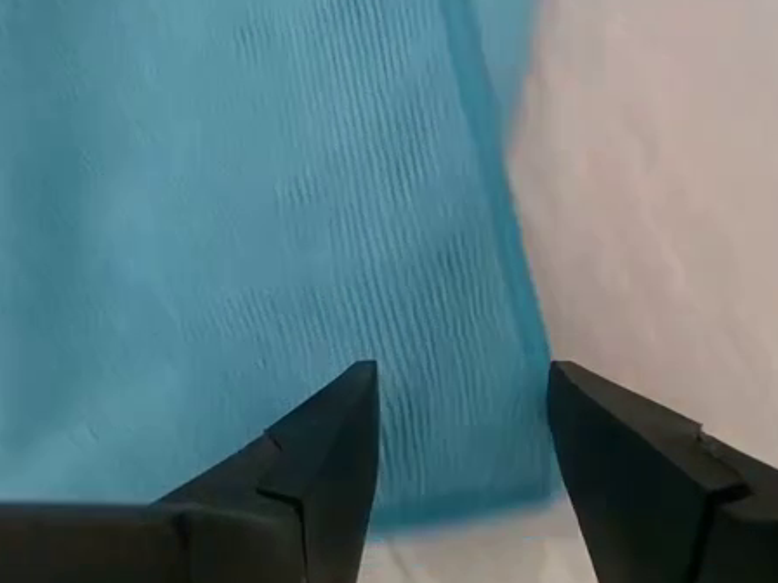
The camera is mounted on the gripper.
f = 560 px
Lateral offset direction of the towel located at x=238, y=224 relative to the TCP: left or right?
left

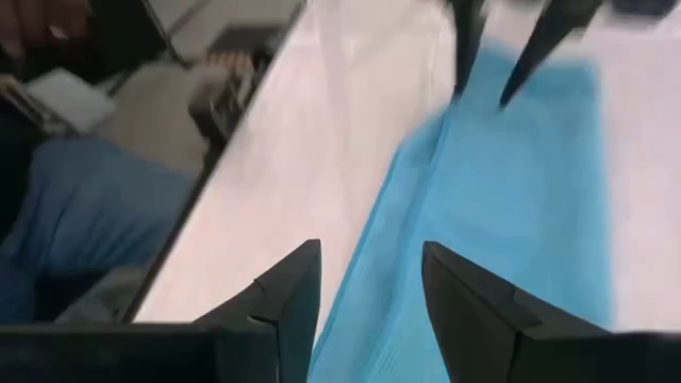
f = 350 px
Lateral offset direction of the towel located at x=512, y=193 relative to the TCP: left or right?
right

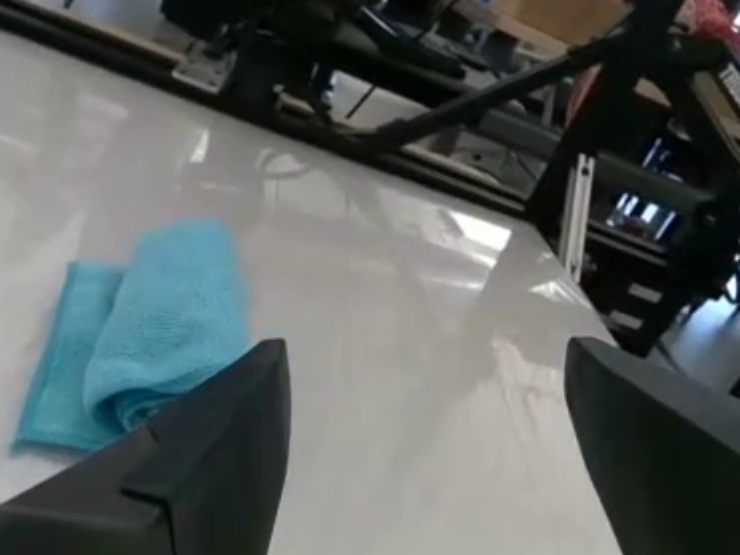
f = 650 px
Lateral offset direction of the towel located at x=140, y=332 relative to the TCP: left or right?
left

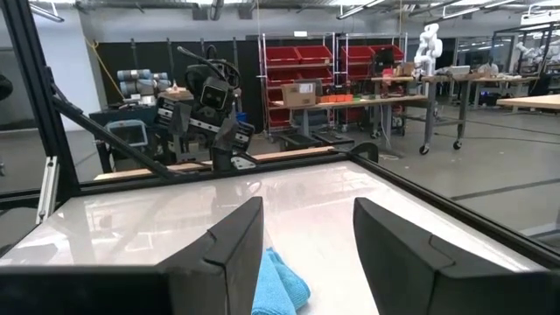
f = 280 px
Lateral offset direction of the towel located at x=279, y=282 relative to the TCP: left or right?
left

